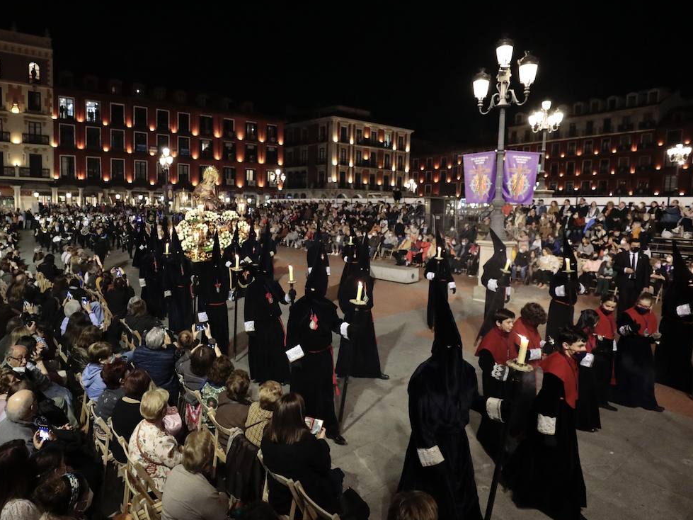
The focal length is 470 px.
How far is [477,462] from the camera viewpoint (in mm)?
5060

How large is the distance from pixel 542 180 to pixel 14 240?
24.3 metres

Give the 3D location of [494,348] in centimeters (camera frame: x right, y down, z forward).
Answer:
(150, 91, 505)

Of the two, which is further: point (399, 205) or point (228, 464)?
point (399, 205)

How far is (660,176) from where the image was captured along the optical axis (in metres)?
51.7

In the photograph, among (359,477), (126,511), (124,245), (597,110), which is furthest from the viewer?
(597,110)

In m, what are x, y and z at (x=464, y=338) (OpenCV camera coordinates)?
(2.25, 1.53, 9.46)

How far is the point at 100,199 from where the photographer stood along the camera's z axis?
46.2 metres

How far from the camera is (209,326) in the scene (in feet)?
26.3

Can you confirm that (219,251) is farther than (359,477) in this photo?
Yes

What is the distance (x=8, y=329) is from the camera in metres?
5.79

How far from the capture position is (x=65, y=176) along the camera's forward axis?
44.5 meters

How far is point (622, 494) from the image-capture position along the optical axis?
4680 millimetres

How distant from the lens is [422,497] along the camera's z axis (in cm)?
254

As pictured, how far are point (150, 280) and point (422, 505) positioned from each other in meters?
9.38

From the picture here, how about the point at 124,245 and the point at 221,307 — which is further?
the point at 124,245

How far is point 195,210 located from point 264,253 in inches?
89.5

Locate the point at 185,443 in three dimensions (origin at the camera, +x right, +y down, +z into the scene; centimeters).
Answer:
(-100, 114, 285)

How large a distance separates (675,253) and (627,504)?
3.69 metres

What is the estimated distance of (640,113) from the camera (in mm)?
54246

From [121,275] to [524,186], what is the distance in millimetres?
9021

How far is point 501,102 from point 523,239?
7827mm

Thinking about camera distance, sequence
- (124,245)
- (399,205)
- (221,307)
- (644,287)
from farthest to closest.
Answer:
(399,205) → (124,245) → (644,287) → (221,307)
